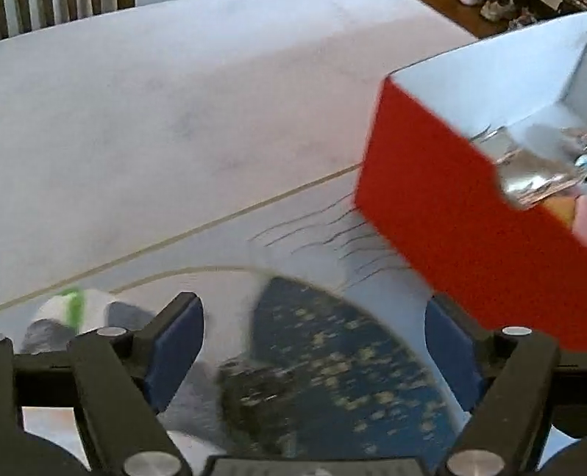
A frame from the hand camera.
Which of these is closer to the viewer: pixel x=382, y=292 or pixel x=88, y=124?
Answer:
Pixel x=382, y=292
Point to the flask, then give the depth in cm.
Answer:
No flask in this image
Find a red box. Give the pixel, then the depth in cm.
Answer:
x=476, y=227, 28.9cm
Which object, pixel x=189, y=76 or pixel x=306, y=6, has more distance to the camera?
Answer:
Pixel x=306, y=6
